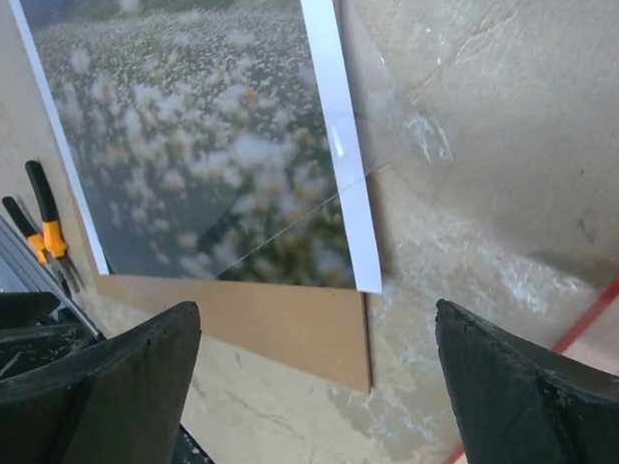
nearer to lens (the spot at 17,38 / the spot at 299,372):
The spot at 299,372.
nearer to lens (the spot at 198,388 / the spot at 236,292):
The spot at 236,292.
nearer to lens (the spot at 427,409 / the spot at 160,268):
The spot at 427,409.
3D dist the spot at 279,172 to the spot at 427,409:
0.142 m.
